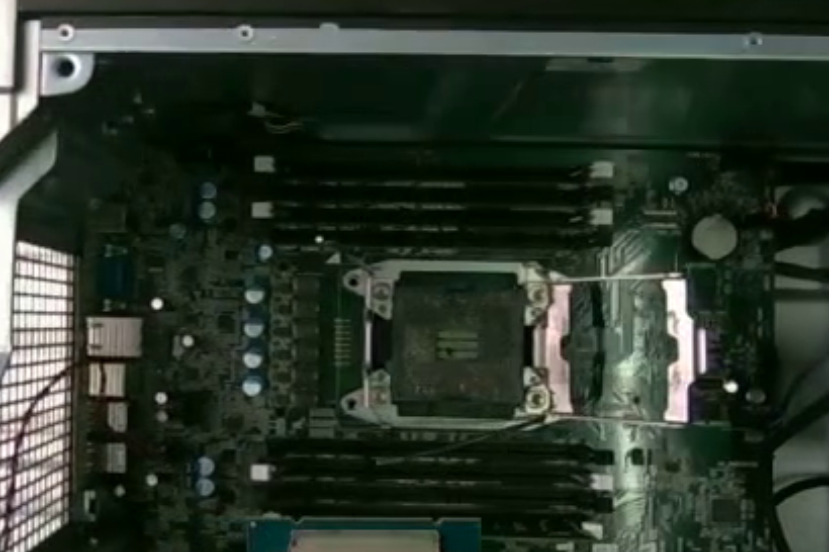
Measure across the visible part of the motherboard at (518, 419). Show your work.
Real size ≈ 29.5 cm
Endpoints: (87, 387), (753, 437)
Size in pixels = √((753 - 87)² + (437 - 387)²) = 668 px
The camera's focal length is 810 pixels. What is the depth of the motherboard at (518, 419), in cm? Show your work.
Distance = focal length × real size / size in pixels = 810 × 29.5 / 668 = 35.8 cm
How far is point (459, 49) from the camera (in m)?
0.22
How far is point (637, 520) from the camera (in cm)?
35.9
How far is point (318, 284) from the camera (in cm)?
36.5
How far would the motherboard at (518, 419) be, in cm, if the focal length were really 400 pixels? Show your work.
Distance = focal length × real size / size in pixels = 400 × 29.5 / 668 = 17.7 cm
